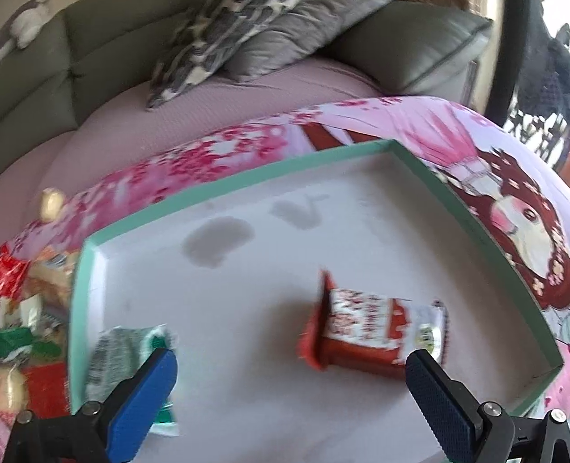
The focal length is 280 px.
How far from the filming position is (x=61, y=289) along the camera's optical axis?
0.175 meters

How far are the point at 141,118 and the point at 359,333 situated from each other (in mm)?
479

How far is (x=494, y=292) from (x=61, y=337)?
1.068 ft

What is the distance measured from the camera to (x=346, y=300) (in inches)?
5.48

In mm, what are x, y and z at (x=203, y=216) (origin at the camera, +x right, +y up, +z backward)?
(-68, 13, -224)

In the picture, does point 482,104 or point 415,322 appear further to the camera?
point 482,104

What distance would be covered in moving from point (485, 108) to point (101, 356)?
3.665 feet

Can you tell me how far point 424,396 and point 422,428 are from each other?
6.2 cm

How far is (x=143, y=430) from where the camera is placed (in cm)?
6.5

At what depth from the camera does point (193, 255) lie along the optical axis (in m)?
0.204

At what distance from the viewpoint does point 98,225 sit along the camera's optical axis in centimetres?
25.1

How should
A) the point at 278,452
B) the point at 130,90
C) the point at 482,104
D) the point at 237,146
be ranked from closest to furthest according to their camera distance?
1. the point at 278,452
2. the point at 237,146
3. the point at 130,90
4. the point at 482,104

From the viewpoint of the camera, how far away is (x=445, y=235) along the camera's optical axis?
0.609 ft

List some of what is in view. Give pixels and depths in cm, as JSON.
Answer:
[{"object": "red-and-white packet", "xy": [368, 325], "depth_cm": 12.9}, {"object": "green-and-white packet", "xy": [122, 351], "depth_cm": 12.9}]

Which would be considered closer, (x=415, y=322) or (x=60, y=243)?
(x=415, y=322)

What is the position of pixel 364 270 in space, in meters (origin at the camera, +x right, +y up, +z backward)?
(0.054, -0.025, -0.179)

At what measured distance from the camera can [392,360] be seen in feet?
0.377

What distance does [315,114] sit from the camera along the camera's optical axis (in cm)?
33.4
